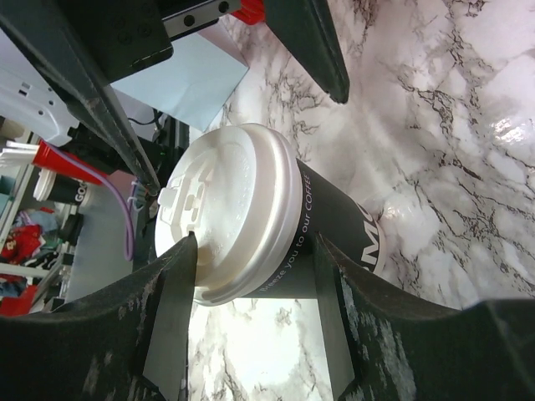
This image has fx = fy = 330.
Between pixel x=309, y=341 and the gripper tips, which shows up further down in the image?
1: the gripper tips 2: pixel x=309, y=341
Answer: 2
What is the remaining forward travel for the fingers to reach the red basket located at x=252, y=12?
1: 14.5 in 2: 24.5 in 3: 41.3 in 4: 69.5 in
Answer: 1
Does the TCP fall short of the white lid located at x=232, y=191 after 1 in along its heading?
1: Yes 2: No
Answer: 2
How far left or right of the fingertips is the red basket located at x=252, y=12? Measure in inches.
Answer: Left 0.5 in.
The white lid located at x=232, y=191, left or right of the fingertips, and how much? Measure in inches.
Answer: Left 0.4 in.
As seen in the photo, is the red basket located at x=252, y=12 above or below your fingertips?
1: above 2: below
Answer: 1
